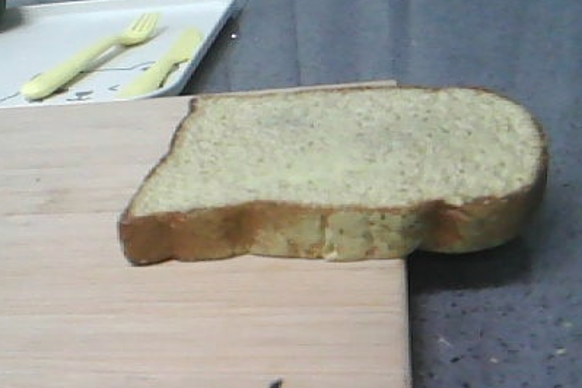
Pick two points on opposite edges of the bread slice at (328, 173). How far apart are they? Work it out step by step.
Physical span ≈ 13.8 cm
Opposite edges: (148, 176), (546, 170)
Span in pixels = √((546 − 148)² + (176 − 170)²) = 398 px
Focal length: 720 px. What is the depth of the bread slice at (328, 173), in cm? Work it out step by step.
Distance from the camera = focal length × physical span ÷ span in pixels = 720 × 13.8 ÷ 398 = 25.0 cm
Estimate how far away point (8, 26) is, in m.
0.638
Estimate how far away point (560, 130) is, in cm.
33.6
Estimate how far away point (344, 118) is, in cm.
29.1
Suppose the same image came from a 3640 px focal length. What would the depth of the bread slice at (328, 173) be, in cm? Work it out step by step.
Distance from the camera = focal length × physical span ÷ span in pixels = 3640 × 13.8 ÷ 398 = 126.2 cm
